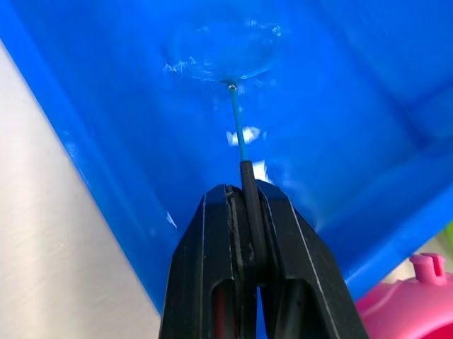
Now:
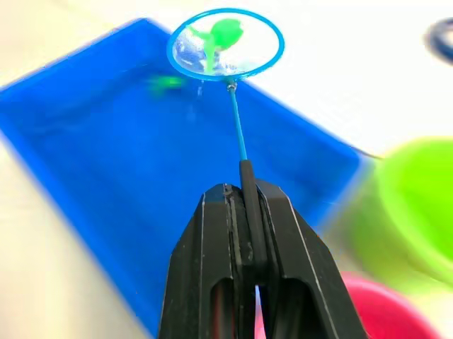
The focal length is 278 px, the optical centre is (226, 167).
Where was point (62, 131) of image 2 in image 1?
out of view
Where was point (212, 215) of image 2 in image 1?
on the gripper
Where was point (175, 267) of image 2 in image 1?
on the gripper
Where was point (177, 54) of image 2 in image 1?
out of view
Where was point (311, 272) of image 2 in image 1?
on the gripper
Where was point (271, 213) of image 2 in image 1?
on the gripper
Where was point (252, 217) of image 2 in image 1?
on the gripper
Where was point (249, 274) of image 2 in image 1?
on the gripper
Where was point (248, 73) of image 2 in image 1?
moved
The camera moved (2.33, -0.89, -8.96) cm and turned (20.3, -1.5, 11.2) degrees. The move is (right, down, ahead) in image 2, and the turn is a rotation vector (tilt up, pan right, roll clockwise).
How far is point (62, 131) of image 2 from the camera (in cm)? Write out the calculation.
In image 1: out of view, so can't triangulate
Estimated depth ≈ 30.2 cm
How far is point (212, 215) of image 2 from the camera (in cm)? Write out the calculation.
In image 1: it moves with the camera, so can't triangulate
Estimated depth ≈ 6.7 cm
